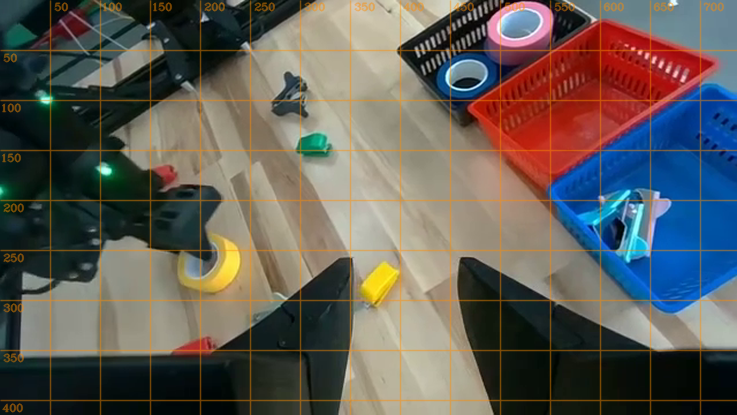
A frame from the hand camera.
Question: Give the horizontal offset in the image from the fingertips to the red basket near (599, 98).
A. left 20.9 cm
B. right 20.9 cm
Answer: B

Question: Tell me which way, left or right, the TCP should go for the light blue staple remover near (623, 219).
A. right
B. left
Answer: A

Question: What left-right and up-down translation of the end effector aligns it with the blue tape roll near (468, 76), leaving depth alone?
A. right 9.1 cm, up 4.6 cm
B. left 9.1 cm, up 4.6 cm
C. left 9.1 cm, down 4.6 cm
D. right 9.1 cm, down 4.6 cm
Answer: A

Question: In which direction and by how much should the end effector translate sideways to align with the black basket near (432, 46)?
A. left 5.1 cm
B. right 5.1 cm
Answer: B

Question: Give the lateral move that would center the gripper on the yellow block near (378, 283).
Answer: left 0.9 cm

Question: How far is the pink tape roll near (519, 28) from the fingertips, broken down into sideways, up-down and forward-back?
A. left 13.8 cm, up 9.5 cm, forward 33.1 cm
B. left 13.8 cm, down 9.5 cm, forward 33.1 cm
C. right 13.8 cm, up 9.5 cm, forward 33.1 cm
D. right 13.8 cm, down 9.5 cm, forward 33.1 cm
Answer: C

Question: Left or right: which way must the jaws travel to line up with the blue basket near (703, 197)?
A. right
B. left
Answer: A

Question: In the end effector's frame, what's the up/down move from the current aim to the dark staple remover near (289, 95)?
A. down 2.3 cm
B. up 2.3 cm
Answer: B

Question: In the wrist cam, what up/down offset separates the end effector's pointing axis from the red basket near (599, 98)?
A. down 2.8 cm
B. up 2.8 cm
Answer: B

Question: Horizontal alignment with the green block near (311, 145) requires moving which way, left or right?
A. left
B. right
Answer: A

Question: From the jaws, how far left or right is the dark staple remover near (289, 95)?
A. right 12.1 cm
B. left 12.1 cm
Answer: B

